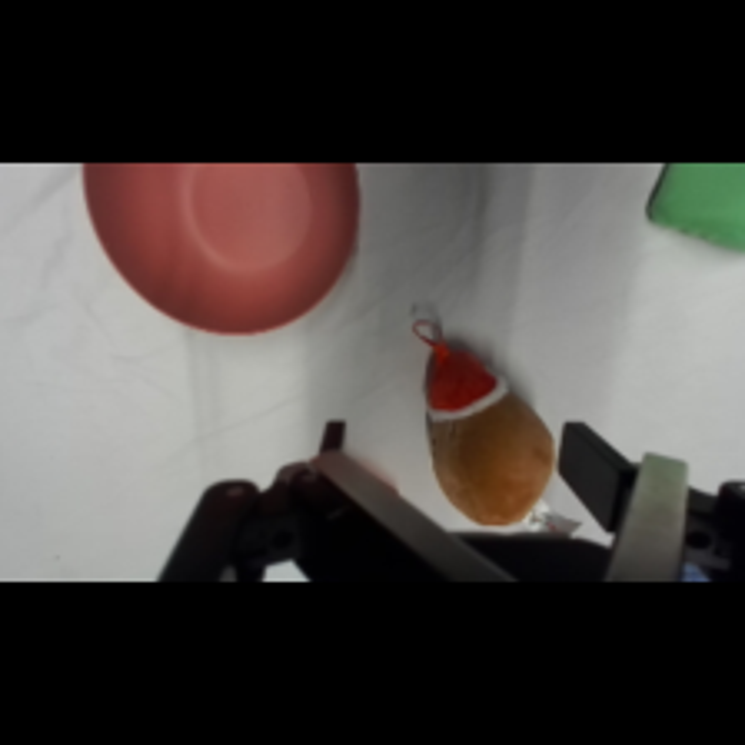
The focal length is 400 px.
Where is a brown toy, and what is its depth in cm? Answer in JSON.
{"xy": [487, 447], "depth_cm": 28.7}
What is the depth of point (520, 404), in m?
0.30
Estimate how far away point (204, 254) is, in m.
0.31
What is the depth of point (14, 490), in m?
0.39
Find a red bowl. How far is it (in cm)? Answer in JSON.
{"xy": [221, 241], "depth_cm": 31.4}
